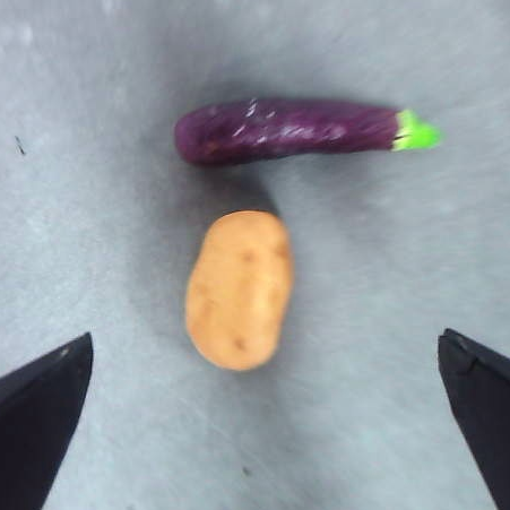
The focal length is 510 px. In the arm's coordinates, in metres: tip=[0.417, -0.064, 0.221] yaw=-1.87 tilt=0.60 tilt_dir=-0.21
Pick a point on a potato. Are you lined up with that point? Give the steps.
Potato: at (239, 288)
Where the gripper would land if it went straight down: (287, 362)
Offset right in the image ≈ -0.024 m
Offset up in the image ≈ 0.039 m
Image right, in the arm's axes = (cos(yaw), sin(yaw)) = (cos(-1.87), sin(-1.87)) = (-0.295, -0.956)
Image up, in the arm's axes = (-sin(yaw), cos(yaw)) = (0.956, -0.295)
Move = offset right * image right + offset up * image up = -0.024 * (-0.295, -0.956) + 0.039 * (0.956, -0.295) = (0.044, 0.011) m
Target = tip + move = (0.417, -0.064) + (0.044, 0.011) = (0.461, -0.053) m
Length of the move = sqrt(0.044^2 + 0.011^2) = 0.045 m
Lined up (within 0.02 m)? 0.045 >= 0.02, so no
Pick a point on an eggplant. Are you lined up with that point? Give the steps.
Eggplant: at (293, 129)
Where the gripper would land if it went straight down: (287, 362)
Offset right in the image ≈ 0.006 m
Offset up in the image ≈ 0.140 m
Image right, in the arm's axes = (cos(yaw), sin(yaw)) = (cos(-1.87), sin(-1.87)) = (-0.295, -0.956)
Image up, in the arm's axes = (-sin(yaw), cos(yaw)) = (0.956, -0.295)
Move = offset right * image right + offset up * image up = 0.006 * (-0.295, -0.956) + 0.140 * (0.956, -0.295) = (0.132, -0.047) m
Target = tip + move = (0.417, -0.064) + (0.132, -0.047) = (0.549, -0.111) m
Length of the move = sqrt(0.132^2 + (-0.047)^2) = 0.140 m
Lined up (within 0.02 m)? 0.140 >= 0.02, so no
